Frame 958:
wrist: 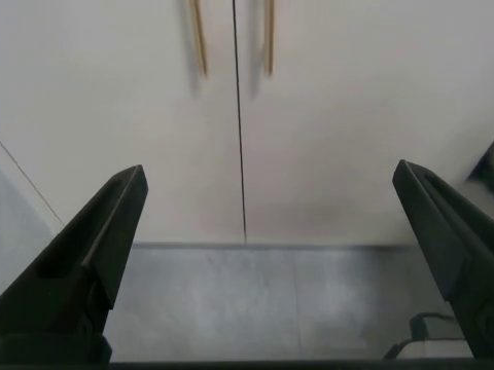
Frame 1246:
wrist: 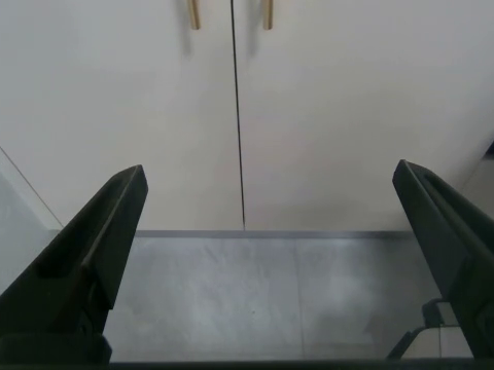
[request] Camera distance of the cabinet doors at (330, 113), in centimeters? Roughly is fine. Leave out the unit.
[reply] 45
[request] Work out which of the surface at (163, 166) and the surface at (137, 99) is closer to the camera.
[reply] surface at (137, 99)
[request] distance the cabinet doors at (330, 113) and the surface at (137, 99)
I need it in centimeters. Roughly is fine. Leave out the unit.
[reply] 26
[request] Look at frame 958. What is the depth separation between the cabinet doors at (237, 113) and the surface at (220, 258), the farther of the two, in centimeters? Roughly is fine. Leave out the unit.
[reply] 37
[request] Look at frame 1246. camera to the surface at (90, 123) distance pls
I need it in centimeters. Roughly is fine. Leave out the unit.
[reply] 47
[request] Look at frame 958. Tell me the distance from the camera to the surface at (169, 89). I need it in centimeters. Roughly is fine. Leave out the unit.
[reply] 43
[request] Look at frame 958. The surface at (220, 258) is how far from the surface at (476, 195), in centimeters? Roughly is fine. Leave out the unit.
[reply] 55
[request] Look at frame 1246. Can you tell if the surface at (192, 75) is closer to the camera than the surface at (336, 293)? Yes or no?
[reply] Yes.
